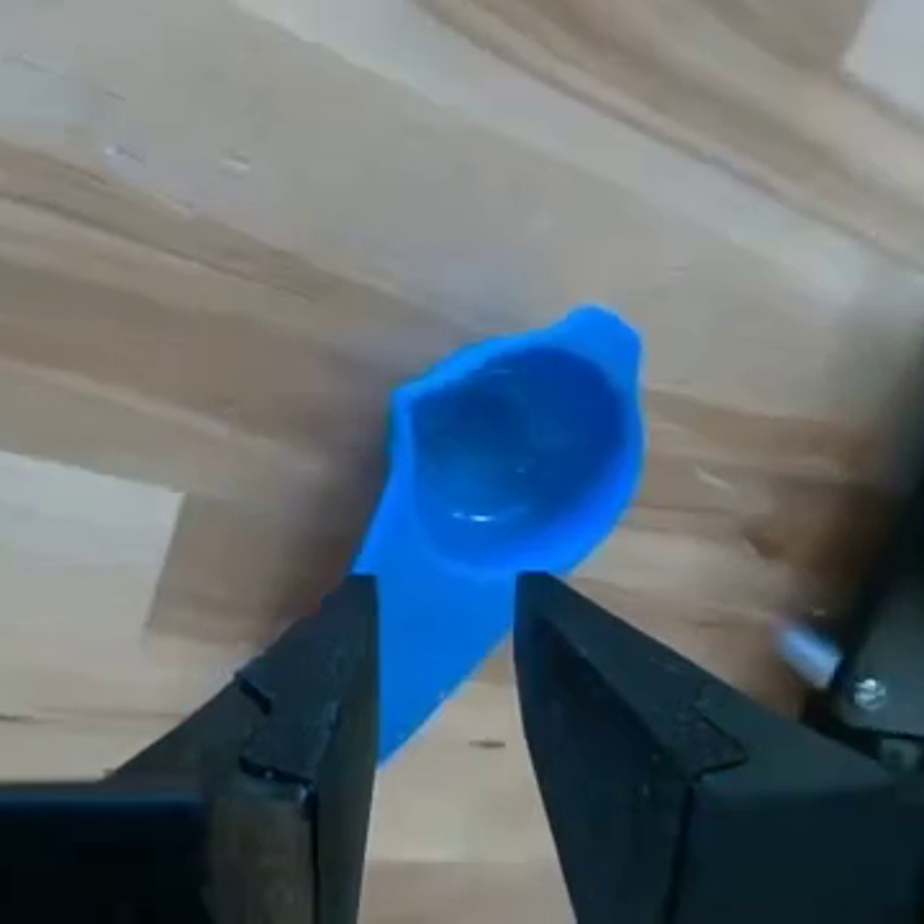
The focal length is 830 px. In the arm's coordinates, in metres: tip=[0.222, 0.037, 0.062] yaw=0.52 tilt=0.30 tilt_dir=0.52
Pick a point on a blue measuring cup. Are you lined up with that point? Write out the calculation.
Blue measuring cup: at (519, 419)
Where the gripper would land: (326, 433)
Gap right in the image ~ 0.040 m
Gap up in the image ~ 0.002 m
Image right, in the arm's axes = (cos(yaw), sin(yaw)) = (cos(0.52), sin(0.52)) = (0.868, 0.497)
Image up, in the arm's axes = (-sin(yaw), cos(yaw)) = (-0.497, 0.868)
Move = gap right * image right + gap up * image up = 0.040 * (0.868, 0.497) + 0.002 * (-0.497, 0.868) = (0.034, 0.022) m
Goal = tip + move = (0.222, 0.037) + (0.034, 0.022) = (0.256, 0.059) m
Distance to move = sqrt(0.034**2 + 0.022**2) = 0.040 m
Lined up (within 0.02 m)? 0.040 >= 0.02, so no
